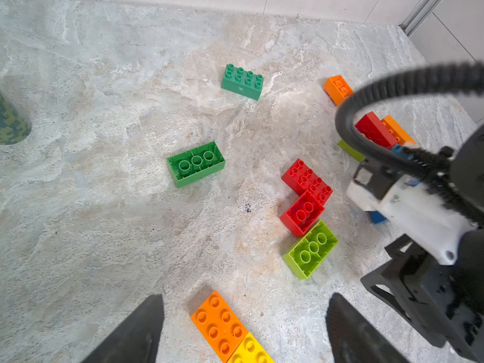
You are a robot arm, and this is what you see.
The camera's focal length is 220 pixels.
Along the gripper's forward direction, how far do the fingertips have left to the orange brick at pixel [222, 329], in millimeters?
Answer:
I'd say 57 mm.
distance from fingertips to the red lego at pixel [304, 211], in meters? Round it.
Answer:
It measures 0.19 m.
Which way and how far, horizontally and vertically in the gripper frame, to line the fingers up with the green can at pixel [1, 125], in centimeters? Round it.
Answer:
Go 24 cm to the left and 3 cm up.
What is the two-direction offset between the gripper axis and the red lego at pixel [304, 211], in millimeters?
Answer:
In the gripper's own frame, pointing the fingers straight at the red lego at pixel [304, 211] calls for a shift of 73 mm to the right and 69 mm down.
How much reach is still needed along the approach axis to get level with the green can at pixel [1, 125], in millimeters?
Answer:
Roughly 153 mm.
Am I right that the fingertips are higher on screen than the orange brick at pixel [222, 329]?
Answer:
Yes.
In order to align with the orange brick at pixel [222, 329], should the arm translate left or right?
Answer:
It's left for the orange brick at pixel [222, 329].
